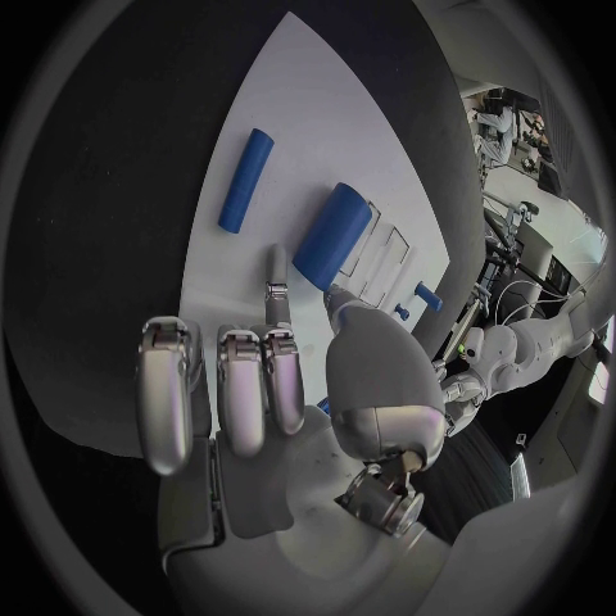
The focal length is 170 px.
<question>What distance is the thick blue cylinder @ (331,234) from the camera at? Measure in centimetres. Roughly is fine. Answer in JSON.</question>
<answer>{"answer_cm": 11}</answer>
<question>Report the depth value at the thin blue rod @ (245,180). Measure in centimetres. Roughly is fine. Answer in JSON.</question>
<answer>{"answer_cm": 8}</answer>
<question>Could you estimate how far the surface at (408,198) is from the camera? Measure in centimetres. Roughly is fine. Answer in JSON.</question>
<answer>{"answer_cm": 16}</answer>
<question>What's the camera's distance to the surface at (261,119)? Measure in centimetres. Roughly is fine. Answer in JSON.</question>
<answer>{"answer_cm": 8}</answer>
<question>What is the distance between the camera and the surface at (158,216)? Measure in centimetres. Roughly is fine. Answer in JSON.</question>
<answer>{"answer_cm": 8}</answer>
<question>In this picture, how far from the camera is the surface at (166,199)? Measure in centimetres. Roughly is fine. Answer in JSON.</question>
<answer>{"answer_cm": 8}</answer>
<question>In this picture, how far from the camera is the surface at (404,231)? Measure in centimetres. Roughly is fine. Answer in JSON.</question>
<answer>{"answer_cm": 18}</answer>
